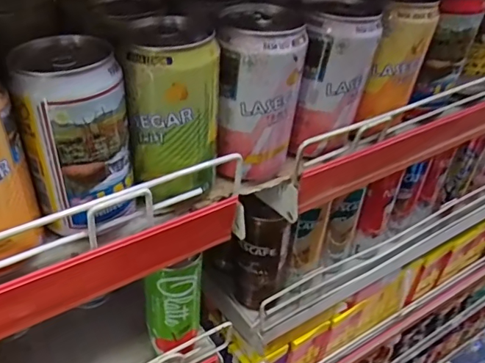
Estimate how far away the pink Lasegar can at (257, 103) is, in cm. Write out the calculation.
Endpoints: (262, 3), (262, 181)
Physical size ≈ 12.9 cm
Apparent size = 181 − 3 = 178 px
Focal length ≈ 470 px
Distance from the camera = focal length × physical size ÷ apparent size = 470 × 12.9 ÷ 178 = 34.1 cm
